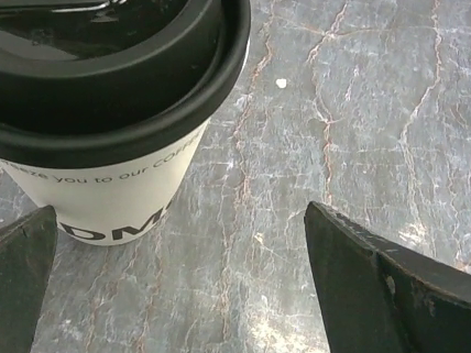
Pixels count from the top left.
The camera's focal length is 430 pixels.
sideways move needed to align with the takeout coffee? Answer in inches. Return JSON. Use signs: + is right.
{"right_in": -0.8}
